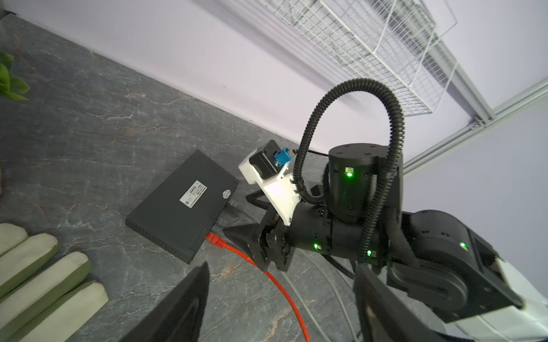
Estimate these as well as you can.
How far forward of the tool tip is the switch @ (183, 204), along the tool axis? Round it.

19 centimeters

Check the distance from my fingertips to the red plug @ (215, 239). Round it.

25 centimeters

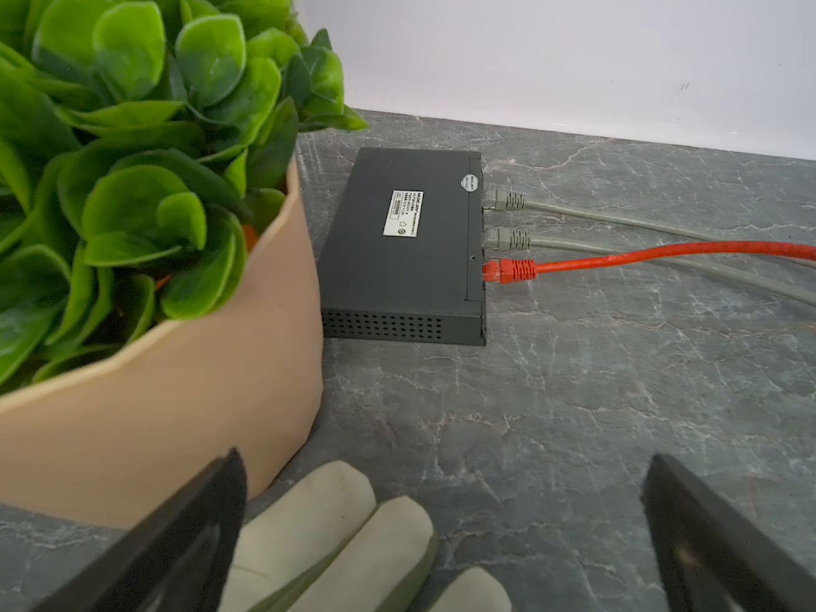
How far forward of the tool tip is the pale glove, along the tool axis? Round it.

4 centimeters

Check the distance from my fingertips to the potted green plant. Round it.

11 centimeters

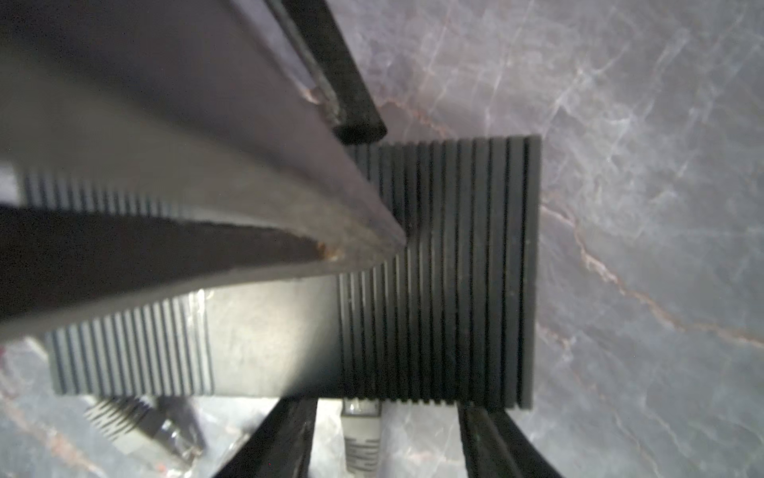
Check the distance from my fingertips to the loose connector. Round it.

10 centimeters

